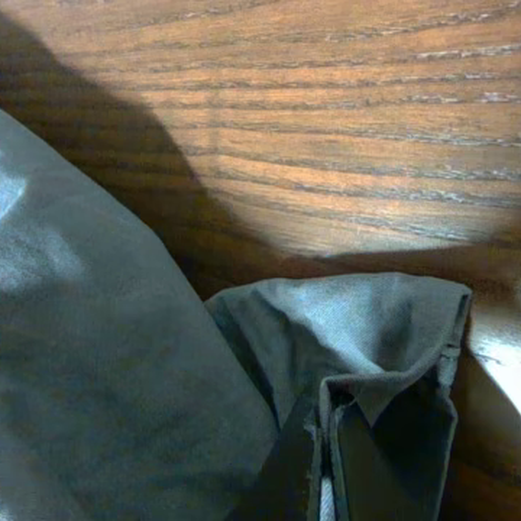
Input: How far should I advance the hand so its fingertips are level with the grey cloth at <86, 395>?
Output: ~2.5 cm.
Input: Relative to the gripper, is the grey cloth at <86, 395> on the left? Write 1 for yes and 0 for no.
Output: 1
